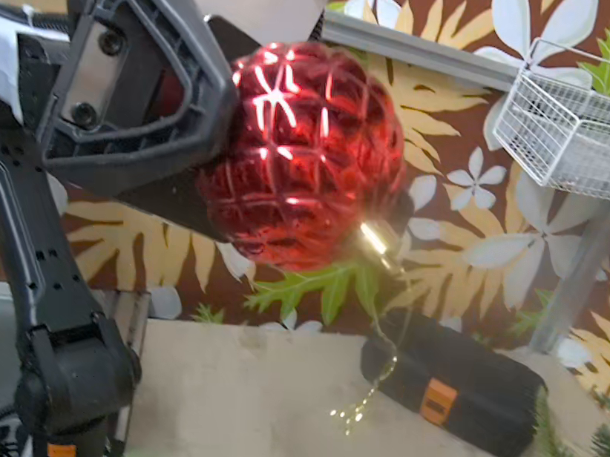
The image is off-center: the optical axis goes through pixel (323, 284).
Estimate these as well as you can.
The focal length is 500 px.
[request] in camera coordinates (x right, y down, z forward), what is the position of the faceted red ornament? use cm.
[reply] (-0.5, -2.2, 11.2)
